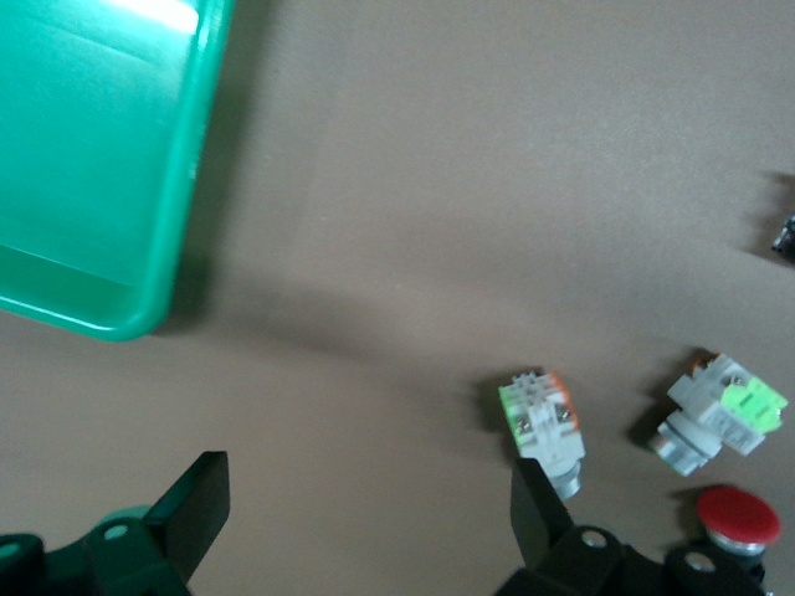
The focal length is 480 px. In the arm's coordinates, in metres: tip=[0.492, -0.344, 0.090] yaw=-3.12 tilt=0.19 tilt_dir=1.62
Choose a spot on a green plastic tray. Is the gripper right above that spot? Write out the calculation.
Green plastic tray: pixel (108, 81)
Spot straight below the gripper: (380, 370)
Offset right in the image ≈ -0.117 m
Offset up in the image ≈ 0.144 m
Image right, in the arm's axes = (cos(yaw), sin(yaw)) = (cos(-3.12), sin(-3.12)) = (-1.000, -0.022)
Image up, in the arm's axes = (-sin(yaw), cos(yaw)) = (0.022, -1.000)
Move = offset right × image right + offset up × image up = -0.117 × (-1.000, -0.022) + 0.144 × (0.022, -1.000) = (0.120, -0.141) m
New position = tip + move = (0.492, -0.344) + (0.120, -0.141) = (0.612, -0.485) m
Length of the move = √(0.120² + (-0.141)²) = 0.185 m
Lined up (within 0.02 m)? 0.185 ≥ 0.02, so no
